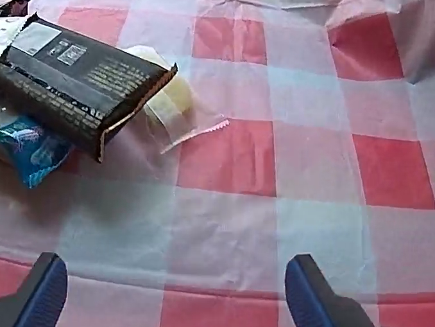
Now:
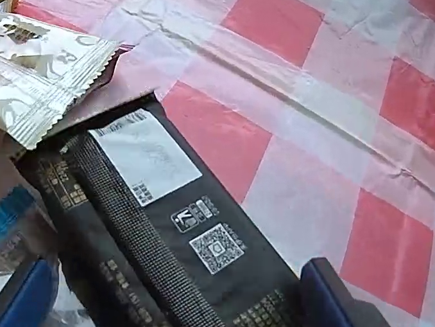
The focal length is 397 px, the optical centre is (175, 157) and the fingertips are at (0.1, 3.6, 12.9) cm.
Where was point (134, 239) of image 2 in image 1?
[30, 69]
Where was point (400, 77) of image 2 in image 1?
out of view
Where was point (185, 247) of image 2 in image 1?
[55, 61]
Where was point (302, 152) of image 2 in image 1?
[150, 12]
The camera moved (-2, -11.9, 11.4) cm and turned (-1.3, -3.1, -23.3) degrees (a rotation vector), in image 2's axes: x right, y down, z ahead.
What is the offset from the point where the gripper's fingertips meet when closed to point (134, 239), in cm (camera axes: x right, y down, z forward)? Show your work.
In image 1: (30, 69)
Lens distortion: too large to triangulate
Estimated depth ≈ 11.4 cm
Right of the camera = (x - centre x) * depth / focal length = (134 - 175) * 11.4 / 397 = -1.2 cm
Down from the camera = (y - centre y) * depth / focal length = (239 - 157) * 11.4 / 397 = 2.4 cm
Offset = (right, down, depth) - fingertips = (-1.2, 2.4, 11.4) - (0.1, 3.6, 12.9) = (-1.3, -1.2, -1.5) cm
Between the fingers? maybe
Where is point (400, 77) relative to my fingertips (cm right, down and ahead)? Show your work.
In image 1: out of view, so can't triangulate
Estimated depth ≈ 23.2 cm
Right of the camera ≈ 15.1 cm
Down from the camera ≈ -5.4 cm
Offset = (right, down, depth) - fingertips = (15.1, -5.4, 23.2) - (0.1, 3.6, 12.9) = (15.0, -9.0, 10.3) cm
Between the fingers? no
